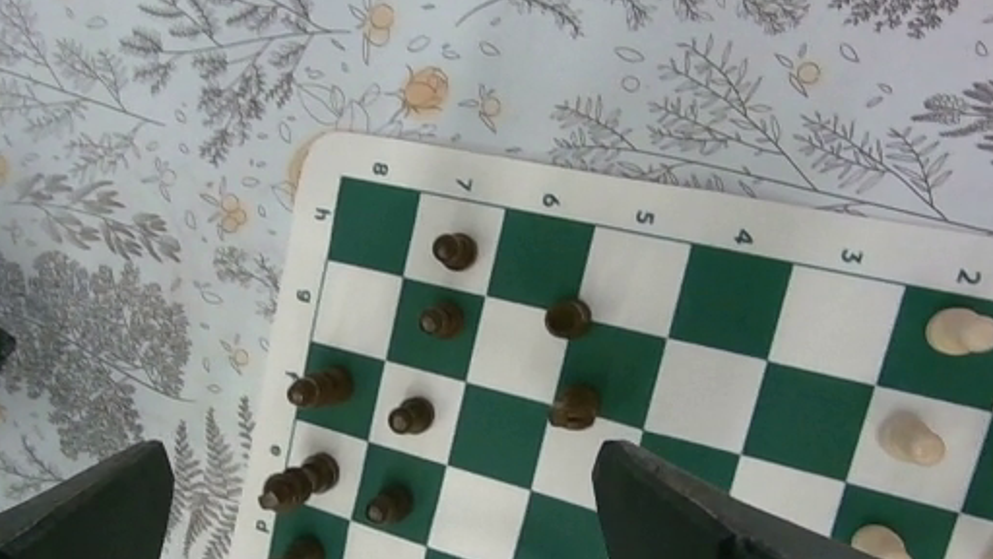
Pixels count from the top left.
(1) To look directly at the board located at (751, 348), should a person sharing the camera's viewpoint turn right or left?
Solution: Right.
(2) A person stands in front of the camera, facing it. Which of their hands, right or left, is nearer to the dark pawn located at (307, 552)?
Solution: Right.
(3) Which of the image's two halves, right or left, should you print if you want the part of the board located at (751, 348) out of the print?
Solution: Left.
